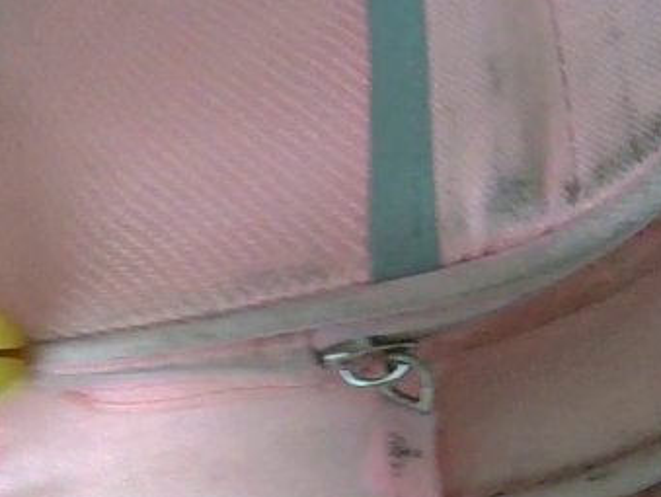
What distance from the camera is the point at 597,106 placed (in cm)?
10.6

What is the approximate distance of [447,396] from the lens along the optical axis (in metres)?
0.121

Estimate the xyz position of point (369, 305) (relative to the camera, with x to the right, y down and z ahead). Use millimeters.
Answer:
(5, 8, 104)

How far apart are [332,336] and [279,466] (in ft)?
0.114

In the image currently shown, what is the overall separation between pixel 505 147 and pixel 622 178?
0.051 feet

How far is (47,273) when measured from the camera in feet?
0.404

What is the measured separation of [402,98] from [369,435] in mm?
53

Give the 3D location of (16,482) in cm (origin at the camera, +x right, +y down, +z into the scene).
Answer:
(-6.1, 4.5, 14.5)

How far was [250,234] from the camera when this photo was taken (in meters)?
0.113

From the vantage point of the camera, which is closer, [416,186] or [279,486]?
[416,186]

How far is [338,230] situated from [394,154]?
1.3 cm

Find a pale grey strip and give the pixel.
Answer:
[392, 28]

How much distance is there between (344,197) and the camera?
111 millimetres

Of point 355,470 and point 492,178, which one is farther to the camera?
point 355,470

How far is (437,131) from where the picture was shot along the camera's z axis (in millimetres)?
110

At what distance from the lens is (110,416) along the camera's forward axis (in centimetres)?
13.7

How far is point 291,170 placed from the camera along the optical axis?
4.54 inches
